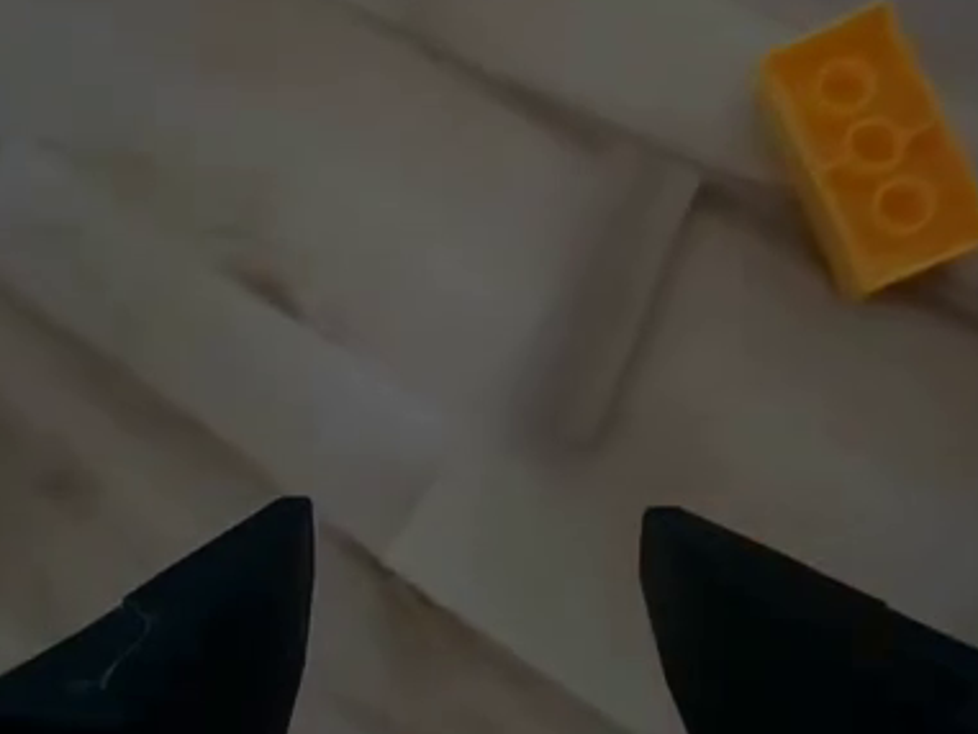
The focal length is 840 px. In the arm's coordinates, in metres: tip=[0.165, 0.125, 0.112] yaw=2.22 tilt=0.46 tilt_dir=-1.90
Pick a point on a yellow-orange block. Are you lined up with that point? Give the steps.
Yellow-orange block: pixel (894, 198)
Where the gripper would land: (570, 463)
Error right in the picture ~ 0.077 m
Error up in the picture ~ 0.065 m
Picture right, in the arm's axes = (cos(yaw), sin(yaw)) = (cos(2.22), sin(2.22)) = (-0.605, 0.797)
Picture up, in the arm's axes = (-sin(yaw), cos(yaw)) = (-0.797, -0.605)
Move = error right * picture right + error up * picture up = 0.077 * (-0.605, 0.797) + 0.065 * (-0.797, -0.605) = (-0.098, 0.022) m
New position = tip + move = (0.165, 0.125) + (-0.098, 0.022) = (0.067, 0.147) m
Distance to move = sqrt((-0.098)**2 + 0.022**2) = 0.100 m
Lined up (within 0.02 m)? 0.100 >= 0.02, so no
